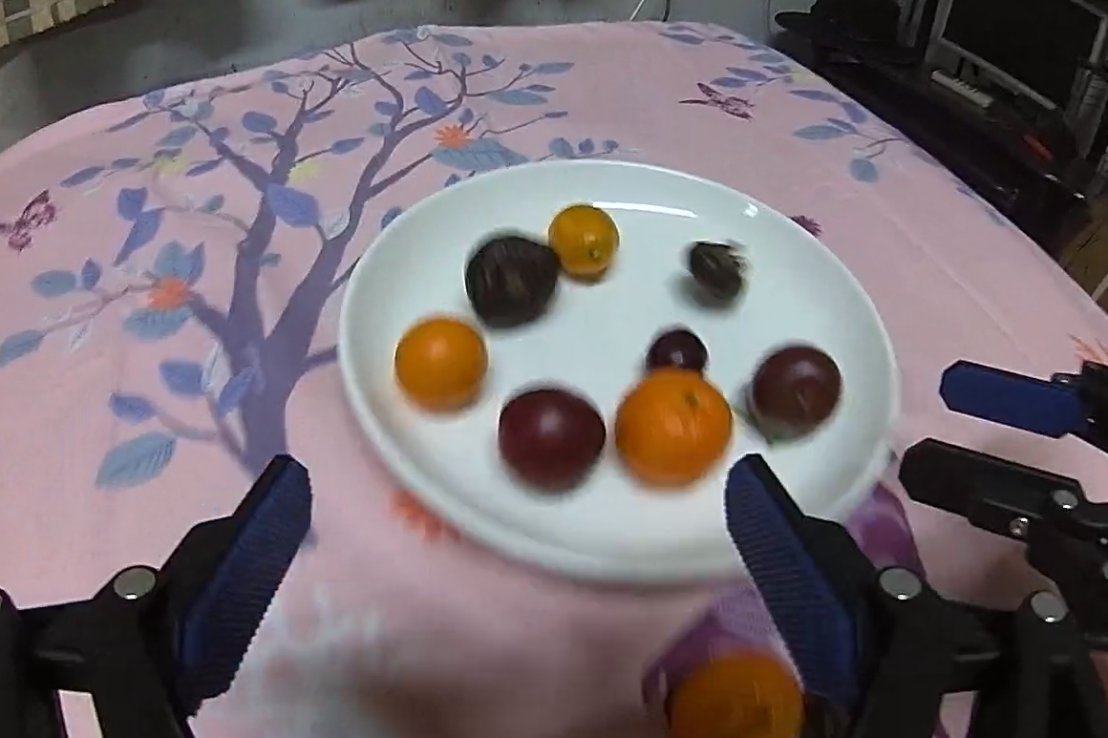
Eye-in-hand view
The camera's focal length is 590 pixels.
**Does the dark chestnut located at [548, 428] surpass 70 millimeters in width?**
no

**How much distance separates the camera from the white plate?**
205 millimeters

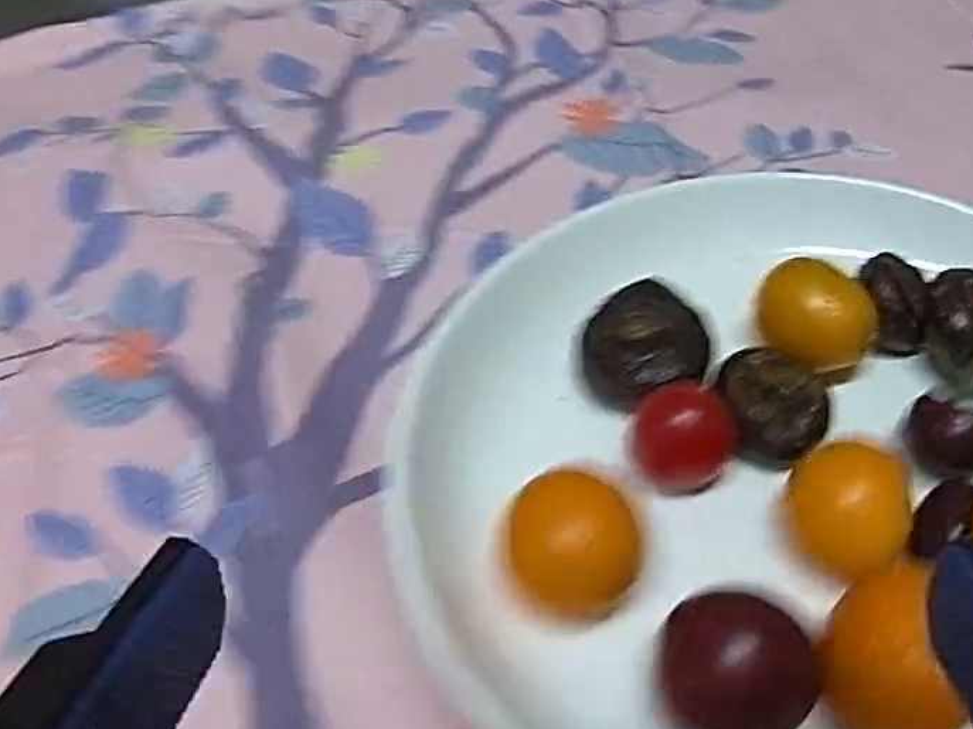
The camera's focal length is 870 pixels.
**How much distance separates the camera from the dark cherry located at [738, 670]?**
172 millimeters

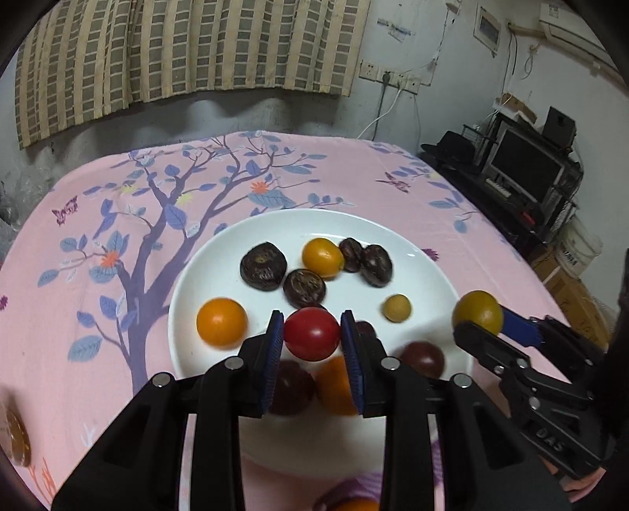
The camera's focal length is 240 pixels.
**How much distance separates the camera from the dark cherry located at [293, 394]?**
128 millimeters

